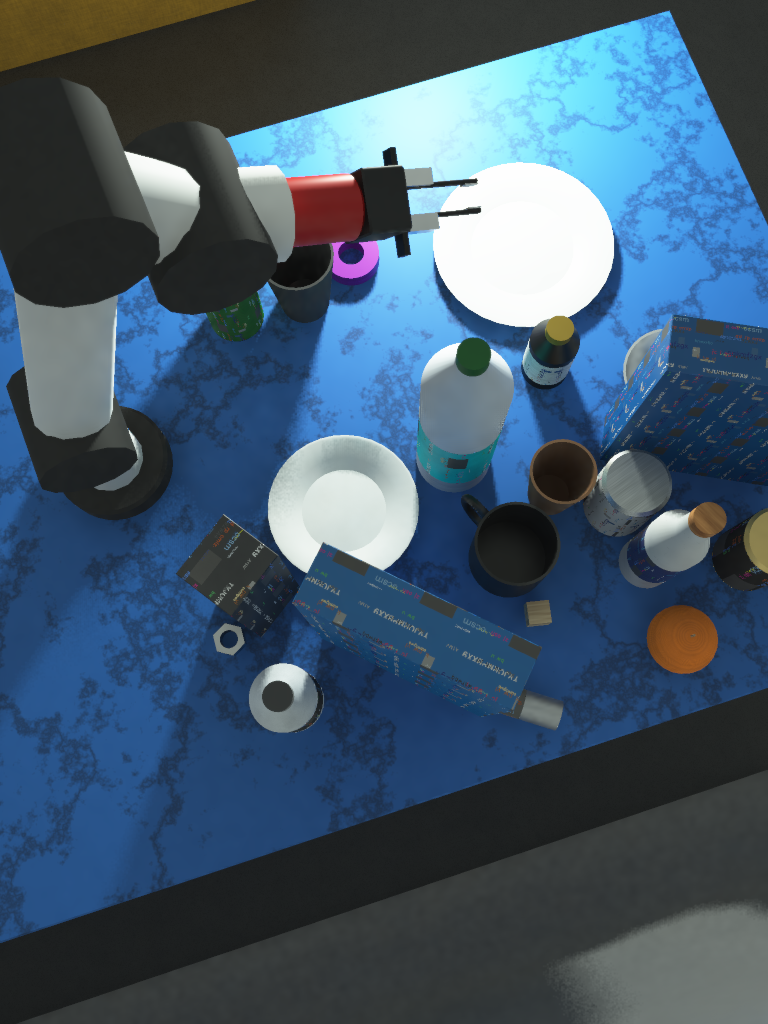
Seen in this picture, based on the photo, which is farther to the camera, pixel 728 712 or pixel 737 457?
pixel 728 712

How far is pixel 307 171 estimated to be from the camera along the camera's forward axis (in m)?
1.199

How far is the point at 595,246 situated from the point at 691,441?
307 mm

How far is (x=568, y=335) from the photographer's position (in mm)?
1020

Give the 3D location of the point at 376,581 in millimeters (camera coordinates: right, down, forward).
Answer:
(-6, 57, 767)

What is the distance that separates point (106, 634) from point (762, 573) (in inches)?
28.29

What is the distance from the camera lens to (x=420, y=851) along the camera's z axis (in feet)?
5.724

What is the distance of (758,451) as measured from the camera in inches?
38.97

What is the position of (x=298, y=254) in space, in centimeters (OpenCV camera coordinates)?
(-10.1, -30.5, 111.3)

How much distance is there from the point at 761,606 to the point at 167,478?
27.41 inches

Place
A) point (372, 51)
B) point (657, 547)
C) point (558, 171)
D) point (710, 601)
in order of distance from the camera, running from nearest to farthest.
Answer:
point (657, 547), point (710, 601), point (558, 171), point (372, 51)

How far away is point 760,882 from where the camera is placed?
3.435ft

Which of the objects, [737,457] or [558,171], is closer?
[737,457]

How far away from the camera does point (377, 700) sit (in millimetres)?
1048

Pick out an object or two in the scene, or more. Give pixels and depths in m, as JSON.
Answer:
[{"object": "mug", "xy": [511, 546], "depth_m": 1.081}, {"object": "bottle", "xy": [670, 544], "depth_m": 0.917}]

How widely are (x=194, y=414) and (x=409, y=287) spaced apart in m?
0.306

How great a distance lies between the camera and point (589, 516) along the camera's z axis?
1.073 metres

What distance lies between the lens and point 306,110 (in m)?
2.104
